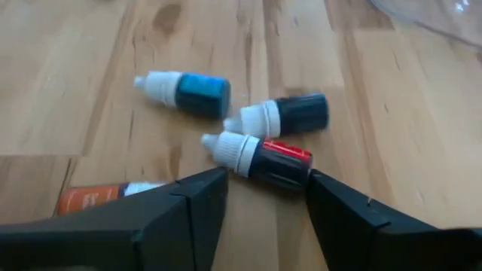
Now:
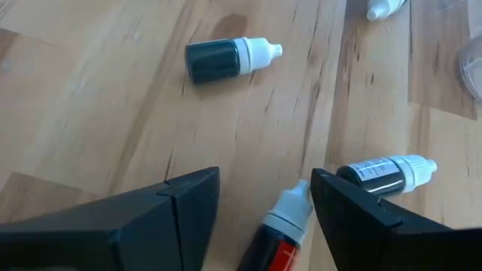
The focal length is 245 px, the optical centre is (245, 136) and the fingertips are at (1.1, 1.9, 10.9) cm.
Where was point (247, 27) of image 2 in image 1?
[181, 11]
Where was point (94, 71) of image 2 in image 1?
[58, 68]
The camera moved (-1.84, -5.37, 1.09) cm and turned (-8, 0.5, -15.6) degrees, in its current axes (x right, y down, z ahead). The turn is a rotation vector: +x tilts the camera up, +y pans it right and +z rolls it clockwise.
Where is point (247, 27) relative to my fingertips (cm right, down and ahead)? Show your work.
Match in image 1: (181, 11)
Lens distortion: small
Corrected for the turn = (181, 11) rotated by (8, -0.5, 15.6) degrees = (217, -50)
Shift in y = -50 - 27 = -77 px
Pixels from centre = -50 - 136 = -186 px
Depth = (focal length * move down - pixels from centre * move ahead) / shift = (245 * (-5.37) - (-186) * 1.09) / (-77) = (-1315.65 - (-202.74)) / (-77) = -1112.91 / (-77) = 14.5 cm
Right of the camera = (x - centre x) * depth / focal length = (247 - 245) * 14.5 / 245 = 0.1 cm
Down from the camera = (y - centre y) * depth / focal length = (27 - 136) * 14.5 / 245 = -6.5 cm
From the fingertips = (right, down, depth) - fingertips = (0.1, -6.5, 14.5) - (1.1, 1.9, 10.9) = (-1.0, -8.4, 3.6) cm
Between the fingers? no
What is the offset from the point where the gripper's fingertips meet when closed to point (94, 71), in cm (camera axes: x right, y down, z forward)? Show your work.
Match in image 1: (58, 68)
Lens distortion: small
Corrected for the turn = (58, 68) rotated by (8, -0.5, 15.6) degrees = (74, -24)
Shift in y = -24 - 71 = -95 px
Pixels from centre = -24 - 136 = -160 px
Depth = (focal length * move down - pixels from centre * move ahead) / shift = (245 * (-5.37) - (-160) * 1.09) / (-95) = (-1315.65 - (-174.4)) / (-95) = -1141.25 / (-95) = 12.0 cm
Right of the camera = (x - centre x) * depth / focal length = (94 - 245) * 12.0 / 245 = -7.4 cm
Down from the camera = (y - centre y) * depth / focal length = (71 - 136) * 12.0 / 245 = -3.2 cm
From the fingertips = (right, down, depth) - fingertips = (-7.4, -3.2, 12.0) - (1.1, 1.9, 10.9) = (-8.5, -5.1, 1.1) cm
Between the fingers? no
